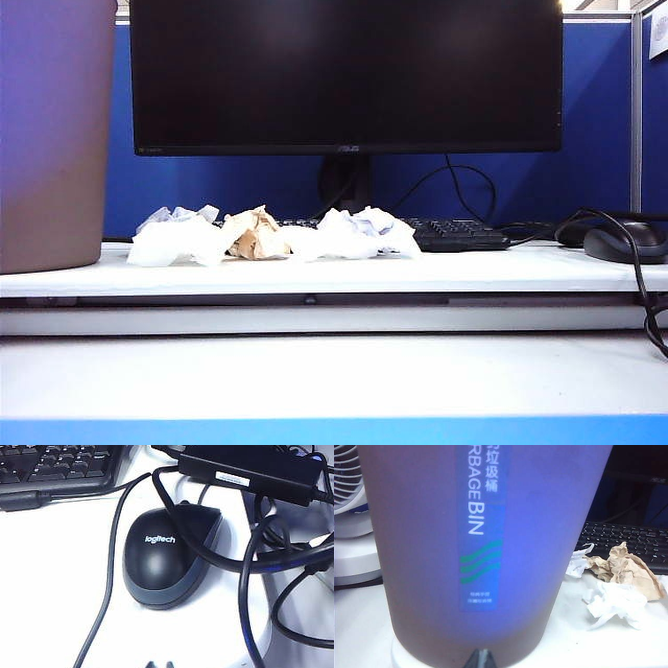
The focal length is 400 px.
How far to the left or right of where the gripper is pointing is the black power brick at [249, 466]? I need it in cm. right: 5.1
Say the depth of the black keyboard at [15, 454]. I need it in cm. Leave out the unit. 43.1
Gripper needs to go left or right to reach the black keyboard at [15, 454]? left
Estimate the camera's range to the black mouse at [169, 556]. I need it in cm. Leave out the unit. 24.4
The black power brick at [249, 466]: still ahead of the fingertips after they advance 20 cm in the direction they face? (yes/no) yes
